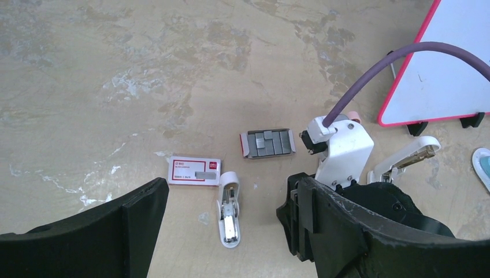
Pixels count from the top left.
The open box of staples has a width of 4.0 centimetres.
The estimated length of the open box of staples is 8.2 centimetres.
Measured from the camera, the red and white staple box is 32.8 centimetres away.
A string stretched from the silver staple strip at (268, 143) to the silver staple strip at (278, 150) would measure 1.7 centimetres.
